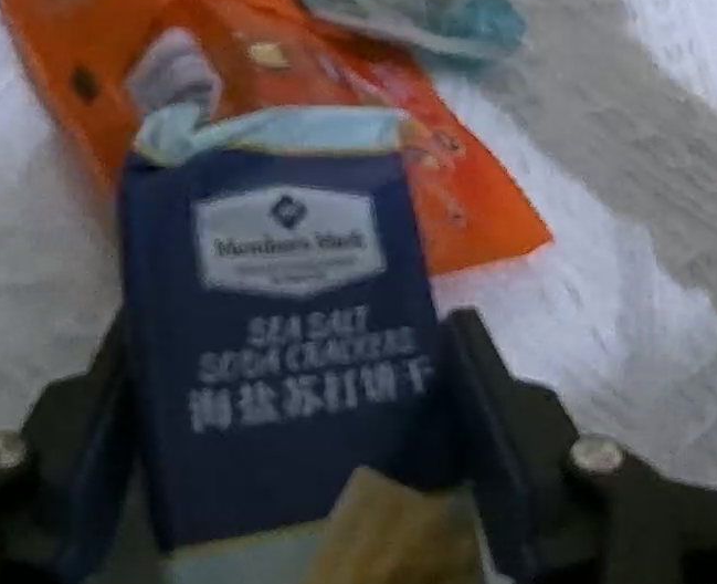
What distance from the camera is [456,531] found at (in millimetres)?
95

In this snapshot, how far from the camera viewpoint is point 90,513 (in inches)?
2.95

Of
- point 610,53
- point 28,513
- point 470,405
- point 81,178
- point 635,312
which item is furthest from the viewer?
point 610,53

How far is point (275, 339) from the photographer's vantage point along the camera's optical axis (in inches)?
3.66

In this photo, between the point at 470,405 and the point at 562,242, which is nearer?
the point at 470,405

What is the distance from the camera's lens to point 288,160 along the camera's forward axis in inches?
3.98

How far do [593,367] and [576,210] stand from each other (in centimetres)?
4.5

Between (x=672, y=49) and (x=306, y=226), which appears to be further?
(x=672, y=49)

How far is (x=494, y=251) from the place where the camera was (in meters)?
0.152

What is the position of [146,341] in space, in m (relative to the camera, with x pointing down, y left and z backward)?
(0.007, 0.028, -0.088)

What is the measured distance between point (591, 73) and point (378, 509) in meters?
0.173

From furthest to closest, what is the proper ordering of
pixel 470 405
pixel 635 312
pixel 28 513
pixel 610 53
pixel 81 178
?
pixel 610 53
pixel 635 312
pixel 81 178
pixel 470 405
pixel 28 513

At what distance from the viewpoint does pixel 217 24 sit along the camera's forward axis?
0.419ft

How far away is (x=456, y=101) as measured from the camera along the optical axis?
0.595 ft

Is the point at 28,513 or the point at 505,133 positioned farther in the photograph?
the point at 505,133

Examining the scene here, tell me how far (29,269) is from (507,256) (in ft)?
0.342

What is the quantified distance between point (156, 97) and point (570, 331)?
10.8 cm

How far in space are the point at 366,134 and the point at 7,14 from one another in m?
0.110

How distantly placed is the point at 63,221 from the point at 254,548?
8.3 cm

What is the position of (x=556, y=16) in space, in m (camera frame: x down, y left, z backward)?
(-0.095, -0.073, -0.220)

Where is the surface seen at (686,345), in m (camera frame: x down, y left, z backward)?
(0.018, -0.088, -0.168)

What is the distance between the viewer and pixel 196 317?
90 millimetres

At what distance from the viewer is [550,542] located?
0.230 ft
